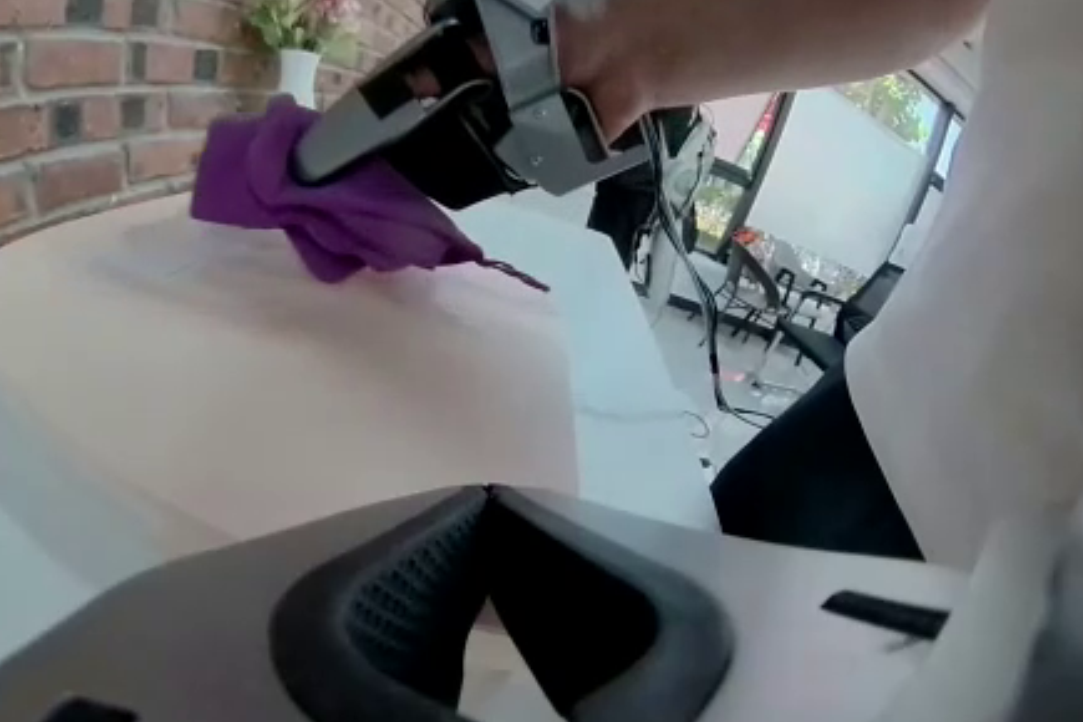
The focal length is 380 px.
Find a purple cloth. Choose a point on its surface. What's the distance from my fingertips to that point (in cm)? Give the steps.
Where the fingertips would meet: pixel (513, 482), depth ≈ 11.0 cm
Purple cloth: pixel (372, 220), depth ≈ 19.4 cm
Forward = object depth − fingertip depth = 19.4 − 11.0 = 8.4 cm
Right of the fingertips ≈ -7.0 cm
Down from the fingertips ≈ -10.1 cm
Distance = √(forward² + right² + down²) = √(8.4² + (-7.0)² + (-10.1)²) = 14.9 cm
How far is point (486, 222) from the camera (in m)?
0.656
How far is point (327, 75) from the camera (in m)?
0.667
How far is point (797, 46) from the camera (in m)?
0.138
